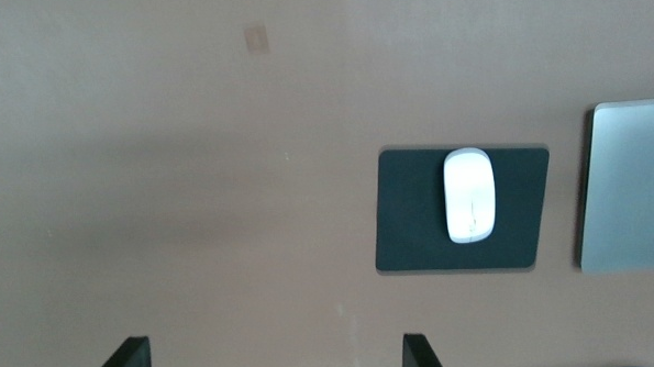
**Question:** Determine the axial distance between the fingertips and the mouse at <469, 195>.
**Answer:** 0.340 m

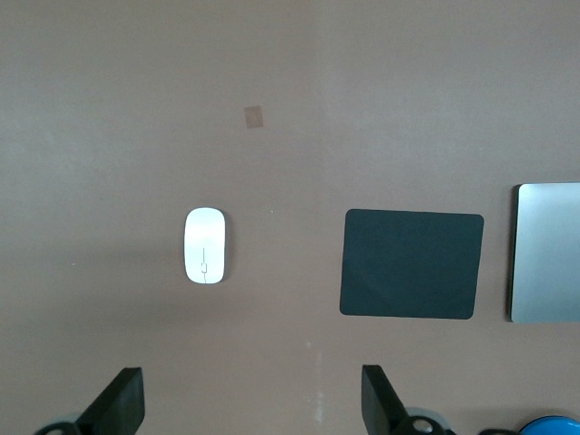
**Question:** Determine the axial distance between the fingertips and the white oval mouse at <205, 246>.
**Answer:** 0.373 m

